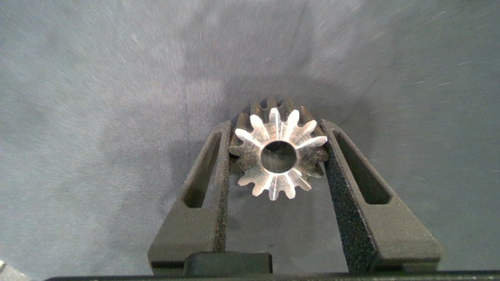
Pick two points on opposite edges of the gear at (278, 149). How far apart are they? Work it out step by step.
Actual span ~ 3.6 cm
Edge pixels: (265, 189), (293, 109)
Span in the image = sqrt((293 - 265)**2 + (189 - 109)**2) = 85 px
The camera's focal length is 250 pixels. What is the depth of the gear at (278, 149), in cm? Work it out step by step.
Depth = focal length * actual span / span in the image = 250 * 3.6 / 85 = 10.6 cm
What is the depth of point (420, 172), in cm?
13.4
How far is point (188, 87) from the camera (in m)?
0.119
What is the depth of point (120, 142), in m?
0.131
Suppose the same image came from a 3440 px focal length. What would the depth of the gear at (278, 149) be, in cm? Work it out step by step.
Depth = focal length * actual span / span in the image = 3440 * 3.6 / 85 = 145.7 cm
